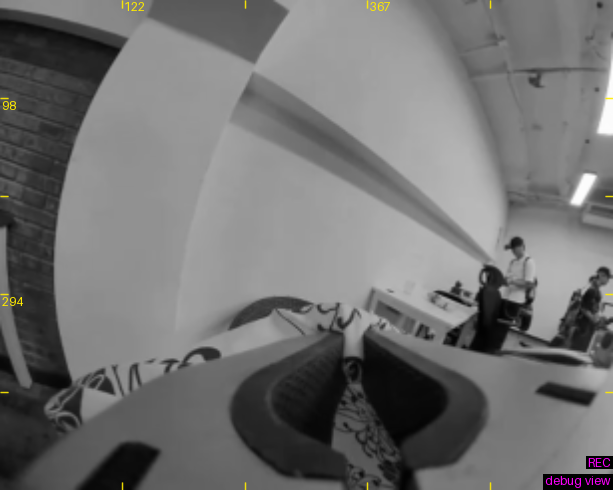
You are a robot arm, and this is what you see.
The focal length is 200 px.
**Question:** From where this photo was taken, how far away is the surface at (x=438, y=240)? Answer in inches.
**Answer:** 69.6 inches.

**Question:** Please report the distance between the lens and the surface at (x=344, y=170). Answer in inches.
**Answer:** 40.2 inches.

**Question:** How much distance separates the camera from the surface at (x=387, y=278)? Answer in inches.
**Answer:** 56.1 inches.

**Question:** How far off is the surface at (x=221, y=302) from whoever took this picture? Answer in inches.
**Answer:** 34.3 inches.

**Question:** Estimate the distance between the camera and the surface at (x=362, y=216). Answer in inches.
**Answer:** 45.6 inches.

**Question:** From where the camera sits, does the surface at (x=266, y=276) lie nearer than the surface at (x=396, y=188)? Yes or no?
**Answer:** Yes.

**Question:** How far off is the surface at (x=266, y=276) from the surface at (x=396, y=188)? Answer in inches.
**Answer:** 40.2 inches.

